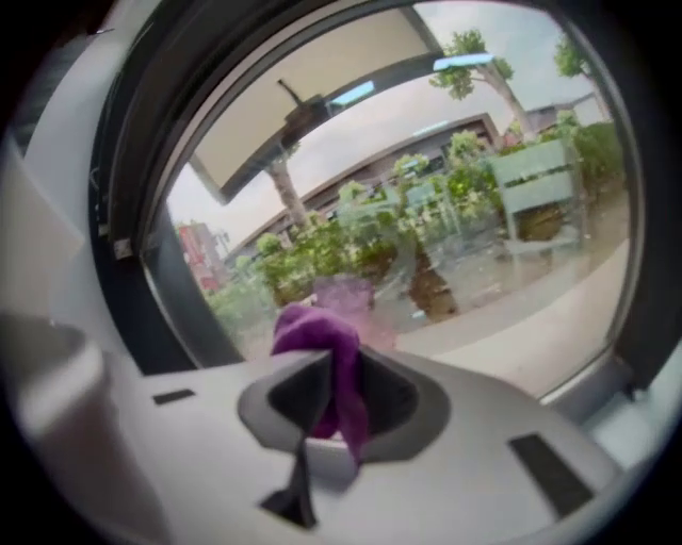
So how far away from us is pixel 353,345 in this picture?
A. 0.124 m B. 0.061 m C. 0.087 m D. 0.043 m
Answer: C
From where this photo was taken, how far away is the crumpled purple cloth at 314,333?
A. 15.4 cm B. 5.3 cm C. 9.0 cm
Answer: C
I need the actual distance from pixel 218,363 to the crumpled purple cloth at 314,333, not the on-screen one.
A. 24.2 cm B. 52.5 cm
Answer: B
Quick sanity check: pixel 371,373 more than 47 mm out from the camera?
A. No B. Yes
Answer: B
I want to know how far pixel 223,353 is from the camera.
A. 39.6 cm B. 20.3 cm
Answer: A
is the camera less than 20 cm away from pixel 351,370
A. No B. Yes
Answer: B
